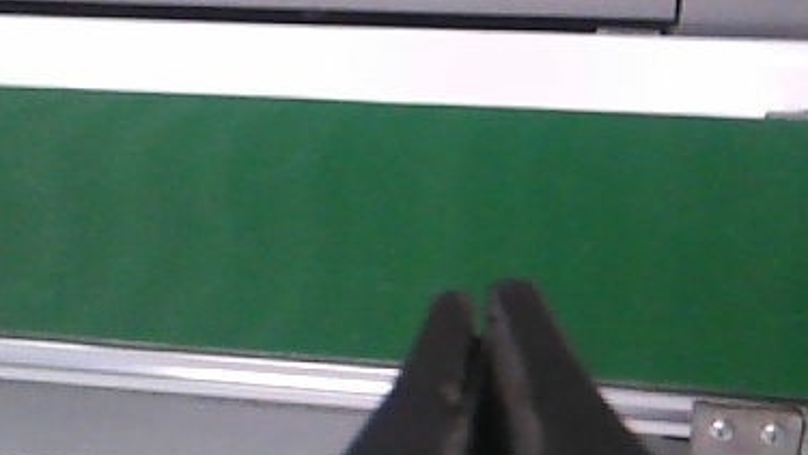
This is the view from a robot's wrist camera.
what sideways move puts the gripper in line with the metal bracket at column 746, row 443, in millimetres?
right: 81 millimeters
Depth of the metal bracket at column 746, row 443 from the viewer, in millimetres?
about 327 millimeters
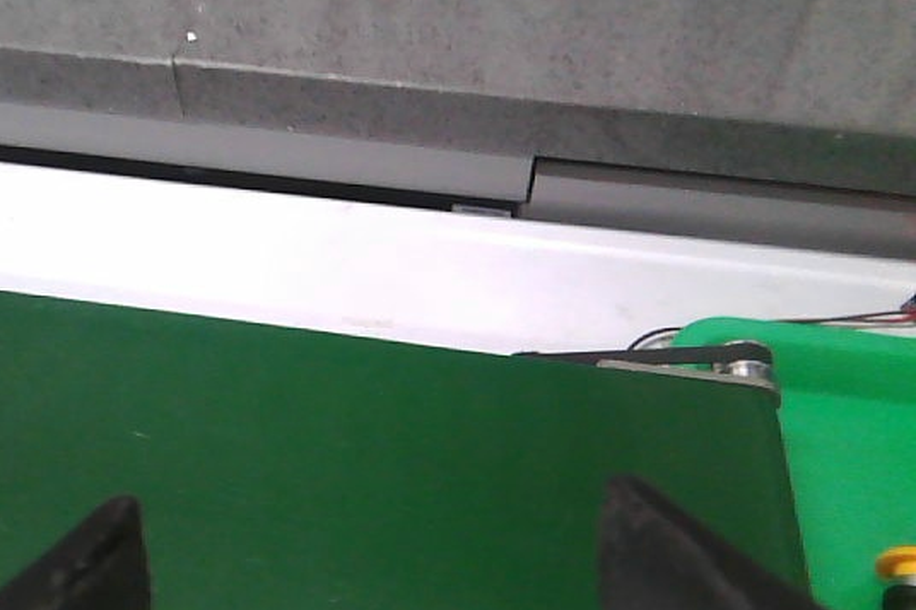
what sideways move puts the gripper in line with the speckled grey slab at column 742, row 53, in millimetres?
right: 208 millimeters
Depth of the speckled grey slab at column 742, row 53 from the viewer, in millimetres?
about 467 millimeters
